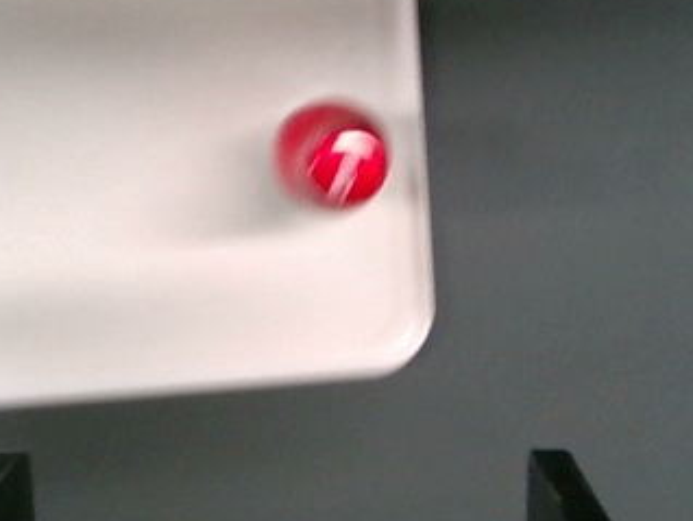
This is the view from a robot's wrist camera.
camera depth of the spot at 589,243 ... 20 inches.
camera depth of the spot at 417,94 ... 19 inches.
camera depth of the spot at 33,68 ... 18 inches.
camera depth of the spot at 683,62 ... 19 inches.
